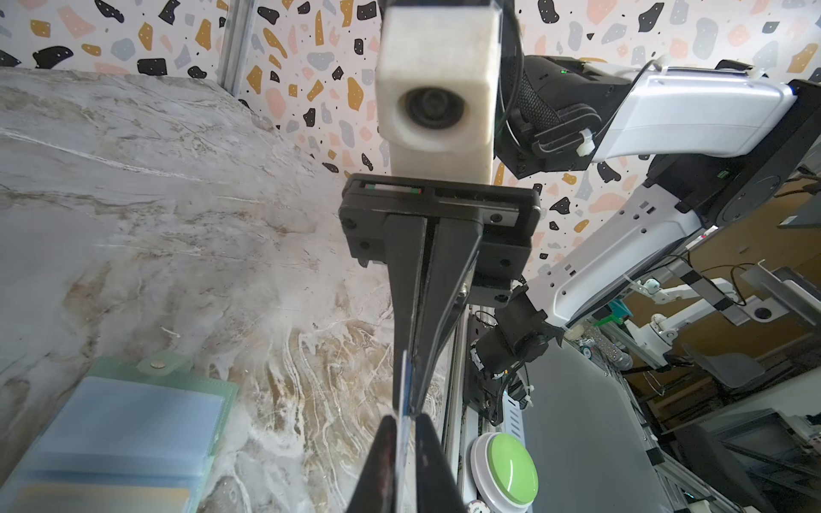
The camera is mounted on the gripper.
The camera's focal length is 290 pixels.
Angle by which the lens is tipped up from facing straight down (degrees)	62 deg
